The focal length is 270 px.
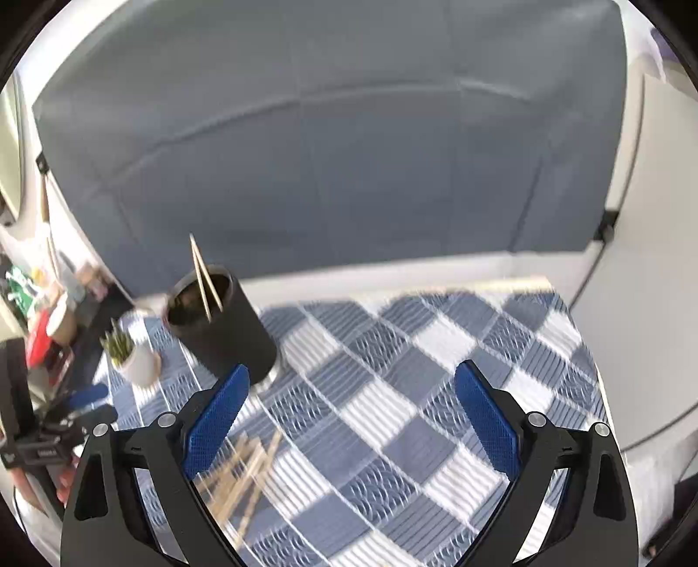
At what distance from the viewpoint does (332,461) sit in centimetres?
27.8

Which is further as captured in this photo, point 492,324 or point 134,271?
point 134,271

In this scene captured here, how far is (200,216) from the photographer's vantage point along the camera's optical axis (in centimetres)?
39.2

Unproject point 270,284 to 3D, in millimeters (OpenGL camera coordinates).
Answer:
(-153, 13, -513)

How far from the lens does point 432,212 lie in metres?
0.402

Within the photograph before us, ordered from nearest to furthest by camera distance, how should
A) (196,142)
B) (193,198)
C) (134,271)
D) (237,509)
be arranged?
(237,509) → (196,142) → (193,198) → (134,271)

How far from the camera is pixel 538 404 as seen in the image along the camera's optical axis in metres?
0.274

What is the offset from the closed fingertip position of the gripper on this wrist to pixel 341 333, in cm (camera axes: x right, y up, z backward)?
(-1.1, -2.9, -27.9)

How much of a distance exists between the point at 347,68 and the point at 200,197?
0.954 feet

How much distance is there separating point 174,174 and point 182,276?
0.783 ft

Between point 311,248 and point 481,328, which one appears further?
point 311,248

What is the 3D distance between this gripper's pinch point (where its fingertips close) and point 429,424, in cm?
23.2

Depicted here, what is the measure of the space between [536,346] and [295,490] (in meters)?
0.393

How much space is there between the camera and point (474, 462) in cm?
24.8

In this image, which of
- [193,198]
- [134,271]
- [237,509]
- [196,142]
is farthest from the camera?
[134,271]

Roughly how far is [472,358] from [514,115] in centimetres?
36.1

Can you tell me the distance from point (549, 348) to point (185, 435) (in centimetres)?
44.5

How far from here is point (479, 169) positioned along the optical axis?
1.115 feet

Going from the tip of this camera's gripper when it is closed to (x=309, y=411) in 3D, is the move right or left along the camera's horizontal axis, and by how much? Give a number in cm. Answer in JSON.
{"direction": "left", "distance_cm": 5.2}

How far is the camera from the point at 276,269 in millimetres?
488

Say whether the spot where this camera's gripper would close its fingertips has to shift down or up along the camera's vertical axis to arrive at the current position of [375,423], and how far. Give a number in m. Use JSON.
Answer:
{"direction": "down", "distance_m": 0.130}

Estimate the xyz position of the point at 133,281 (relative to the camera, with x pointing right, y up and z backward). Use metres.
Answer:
(-0.528, 0.021, -0.504)

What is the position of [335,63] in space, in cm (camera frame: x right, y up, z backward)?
(-1.5, 27.5, -23.9)

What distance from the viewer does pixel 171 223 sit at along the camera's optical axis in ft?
1.304

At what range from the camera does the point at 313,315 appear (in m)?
0.438

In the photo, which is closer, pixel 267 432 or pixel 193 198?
pixel 267 432

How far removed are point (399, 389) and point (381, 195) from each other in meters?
0.276
